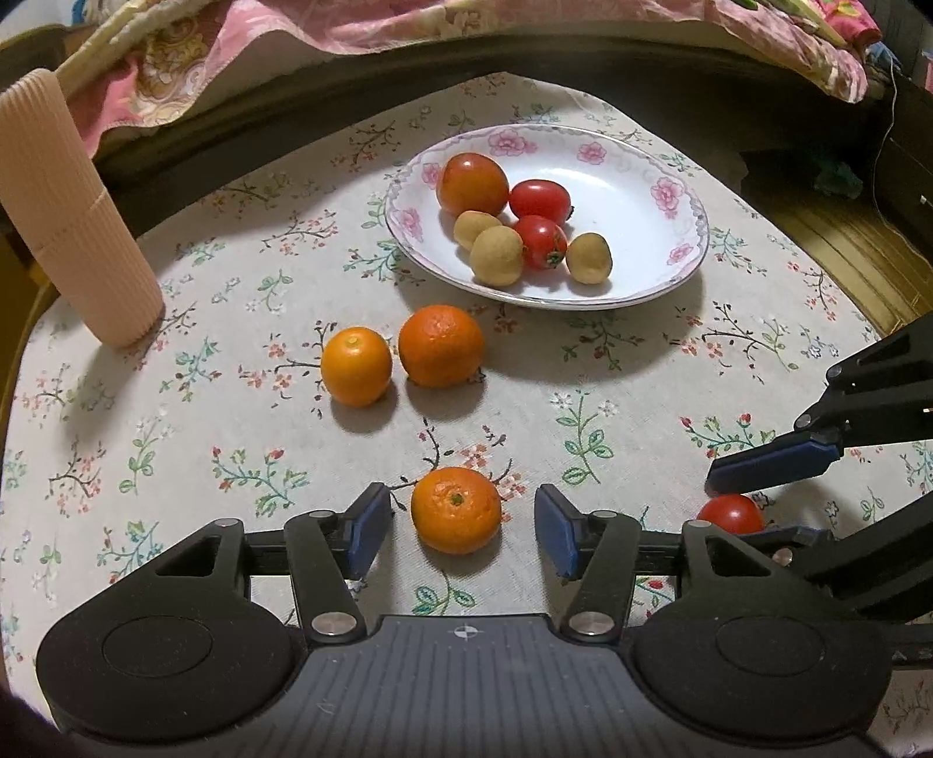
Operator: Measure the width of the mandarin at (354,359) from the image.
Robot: 3.0 cm
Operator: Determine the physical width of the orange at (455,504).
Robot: 3.2 cm
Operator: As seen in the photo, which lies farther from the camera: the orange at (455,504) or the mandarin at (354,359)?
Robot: The mandarin
